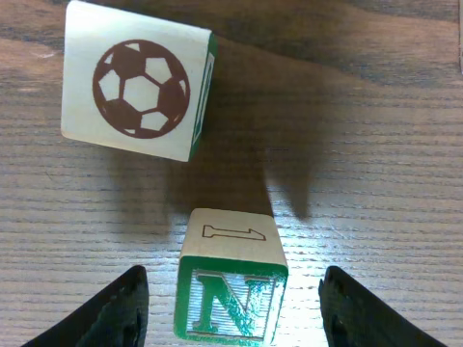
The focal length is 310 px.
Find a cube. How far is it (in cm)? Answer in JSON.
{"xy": [232, 265], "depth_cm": 8.2}
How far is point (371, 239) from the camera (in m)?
0.116
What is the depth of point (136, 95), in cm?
6.9
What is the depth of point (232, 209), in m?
0.112
